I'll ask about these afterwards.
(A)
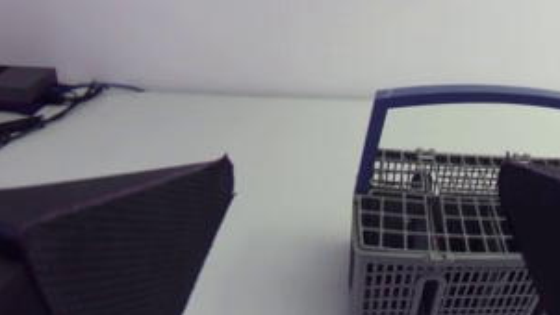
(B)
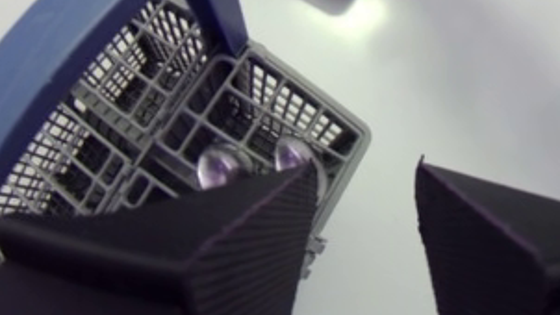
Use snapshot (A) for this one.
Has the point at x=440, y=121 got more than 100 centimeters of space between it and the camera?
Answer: nope
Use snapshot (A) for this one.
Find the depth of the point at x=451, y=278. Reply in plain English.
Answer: The point at x=451, y=278 sits 28.0 centimeters from the camera.
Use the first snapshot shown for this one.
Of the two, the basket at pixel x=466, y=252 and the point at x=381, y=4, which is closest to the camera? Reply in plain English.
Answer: Of the basket at pixel x=466, y=252 and the point at x=381, y=4, the one in front from the camera's view is the basket at pixel x=466, y=252.
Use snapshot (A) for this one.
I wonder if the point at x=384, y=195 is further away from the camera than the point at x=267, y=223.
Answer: nope
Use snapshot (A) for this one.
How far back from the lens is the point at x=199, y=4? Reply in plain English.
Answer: Seen from the camera, the point at x=199, y=4 lies at a depth of 73.8 centimeters.
